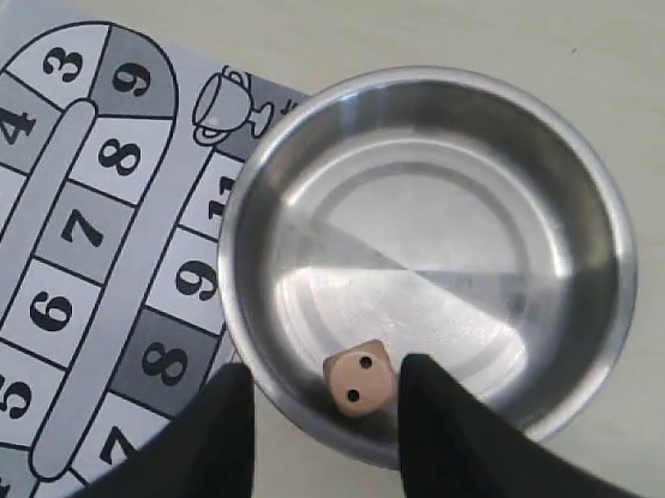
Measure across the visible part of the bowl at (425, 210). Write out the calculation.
Real size: about 17.6 cm
Opposite edges: (223, 300), (629, 223)
Apparent size = sqrt((629 - 223)^2 + (300 - 223)^2) = 413 px
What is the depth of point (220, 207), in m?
0.318
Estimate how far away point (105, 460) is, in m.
0.299
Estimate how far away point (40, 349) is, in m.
0.313
